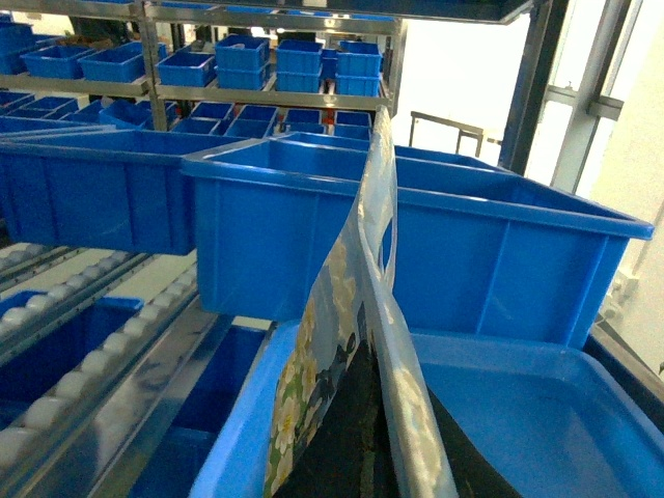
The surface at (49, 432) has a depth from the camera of 34.5 cm.
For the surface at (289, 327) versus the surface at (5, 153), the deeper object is the surface at (5, 153).
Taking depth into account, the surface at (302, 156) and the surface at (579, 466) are 59.6 cm apart.
